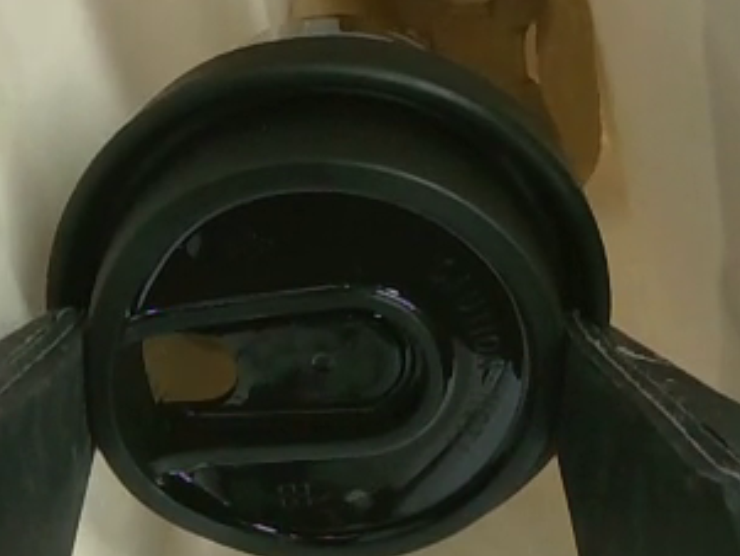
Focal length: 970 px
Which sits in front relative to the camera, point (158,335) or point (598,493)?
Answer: point (598,493)
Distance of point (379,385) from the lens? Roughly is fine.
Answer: about 143mm
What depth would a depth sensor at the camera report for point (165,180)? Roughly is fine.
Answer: about 129mm
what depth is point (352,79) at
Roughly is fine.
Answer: about 131mm
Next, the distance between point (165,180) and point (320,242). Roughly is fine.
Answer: about 22mm
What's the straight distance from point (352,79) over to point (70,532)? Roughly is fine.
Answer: about 69mm
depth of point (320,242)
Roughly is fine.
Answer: about 132mm
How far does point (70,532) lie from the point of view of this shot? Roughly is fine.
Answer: about 125mm
